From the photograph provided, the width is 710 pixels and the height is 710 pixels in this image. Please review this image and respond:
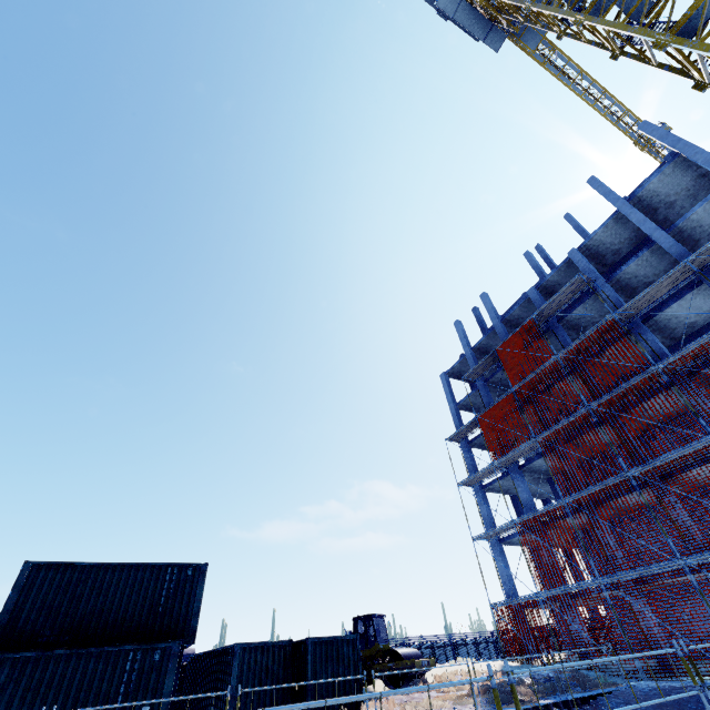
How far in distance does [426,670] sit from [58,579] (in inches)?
678

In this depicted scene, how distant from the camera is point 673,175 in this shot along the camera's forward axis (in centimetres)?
2284

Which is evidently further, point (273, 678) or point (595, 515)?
point (595, 515)

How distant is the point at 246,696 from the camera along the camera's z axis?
1330 cm

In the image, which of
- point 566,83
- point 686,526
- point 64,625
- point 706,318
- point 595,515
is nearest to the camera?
point 64,625

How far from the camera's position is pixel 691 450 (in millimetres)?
16703

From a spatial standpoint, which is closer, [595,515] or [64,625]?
[64,625]

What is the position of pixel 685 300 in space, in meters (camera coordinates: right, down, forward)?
(18.62, -3.10, 20.03)

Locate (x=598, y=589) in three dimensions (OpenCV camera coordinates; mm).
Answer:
(13751, 13250, 20047)

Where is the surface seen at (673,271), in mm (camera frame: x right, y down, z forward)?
(16691, -4383, 18578)

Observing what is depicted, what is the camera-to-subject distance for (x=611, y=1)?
13664 millimetres

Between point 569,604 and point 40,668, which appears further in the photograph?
point 569,604

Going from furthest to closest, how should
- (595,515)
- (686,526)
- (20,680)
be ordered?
(595,515), (686,526), (20,680)

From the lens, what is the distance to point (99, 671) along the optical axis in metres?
10.7

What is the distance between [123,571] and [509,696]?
15.1m

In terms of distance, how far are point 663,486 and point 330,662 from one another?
56.1 feet

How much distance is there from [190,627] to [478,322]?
118 ft

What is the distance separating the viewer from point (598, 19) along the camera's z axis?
13031 millimetres

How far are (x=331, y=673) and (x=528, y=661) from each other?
13.1 metres

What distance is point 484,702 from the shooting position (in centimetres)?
1311

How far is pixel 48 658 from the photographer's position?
10430mm

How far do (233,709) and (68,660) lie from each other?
6035 millimetres

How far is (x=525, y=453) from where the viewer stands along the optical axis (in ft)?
82.0
